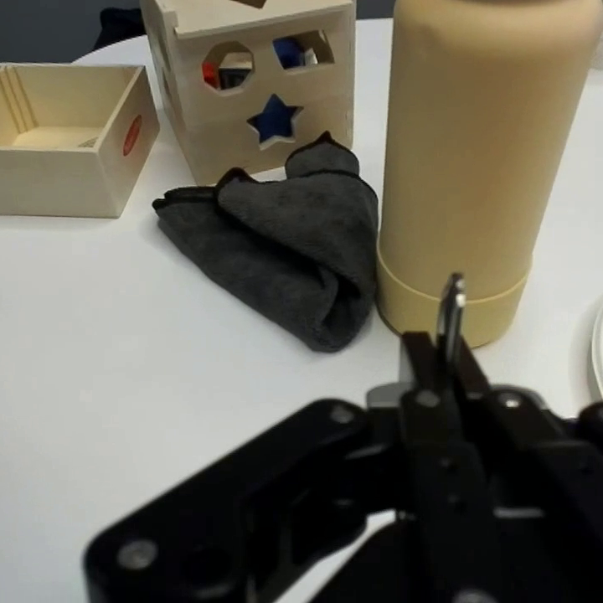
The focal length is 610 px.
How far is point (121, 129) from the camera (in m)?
0.476
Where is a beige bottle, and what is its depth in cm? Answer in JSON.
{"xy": [490, 55], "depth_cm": 24.8}
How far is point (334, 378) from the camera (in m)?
0.372
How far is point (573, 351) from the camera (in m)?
0.383
